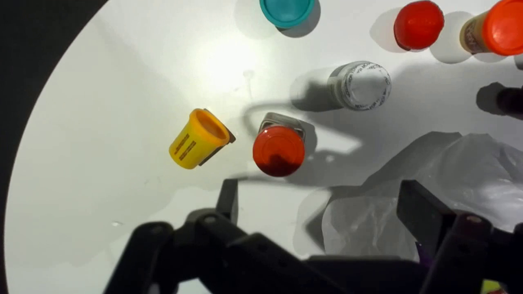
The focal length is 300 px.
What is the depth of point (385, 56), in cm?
33.0
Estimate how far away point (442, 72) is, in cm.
33.0
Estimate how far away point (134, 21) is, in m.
0.340
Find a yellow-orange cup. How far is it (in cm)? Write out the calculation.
Position in the image: (204, 135)
Opposite edges: (170, 156), (218, 120)
Size in pixels = √((218 − 170)² + (156 − 120)²) = 60 px
Physical size ≈ 6.8 cm
Distance from the camera = focal length × physical size ÷ size in pixels = 300 × 6.8 ÷ 60 = 34.0 cm
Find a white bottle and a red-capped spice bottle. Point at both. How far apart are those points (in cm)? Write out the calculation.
White bottle: at (360, 86), depth ≈ 25.8 cm
Red-capped spice bottle: at (278, 147), depth ≈ 24.6 cm
Offset across the image ≈ 8.8 cm
Depth offset = 25.8 − 24.6 = 1.2 cm
Straight-line distance = √(offset across the image² + depth offset²) = √(8.8² + 1.2²) = 8.9 cm
